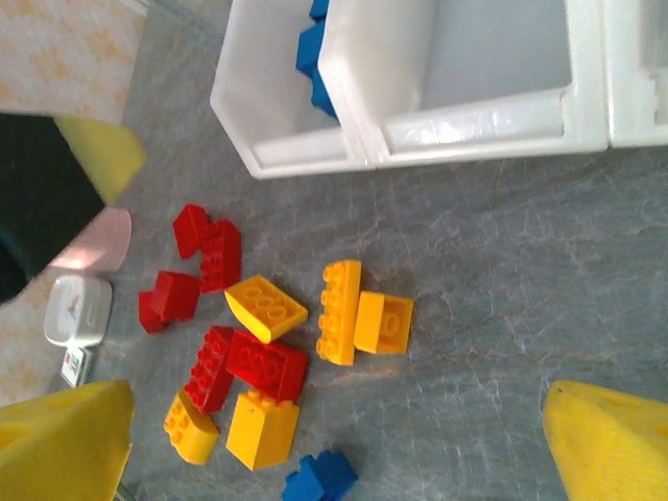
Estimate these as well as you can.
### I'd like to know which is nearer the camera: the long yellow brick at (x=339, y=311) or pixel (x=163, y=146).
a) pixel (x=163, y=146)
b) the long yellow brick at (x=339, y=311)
b) the long yellow brick at (x=339, y=311)

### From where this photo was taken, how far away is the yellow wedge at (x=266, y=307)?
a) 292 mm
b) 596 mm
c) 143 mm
a) 292 mm

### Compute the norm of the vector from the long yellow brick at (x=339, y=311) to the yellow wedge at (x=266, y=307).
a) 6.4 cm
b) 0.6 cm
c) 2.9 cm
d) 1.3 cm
a) 6.4 cm

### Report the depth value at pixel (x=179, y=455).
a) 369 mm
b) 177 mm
a) 369 mm

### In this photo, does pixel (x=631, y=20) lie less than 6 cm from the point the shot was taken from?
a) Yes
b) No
b) No

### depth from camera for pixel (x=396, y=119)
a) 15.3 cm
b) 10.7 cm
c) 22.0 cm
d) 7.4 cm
c) 22.0 cm

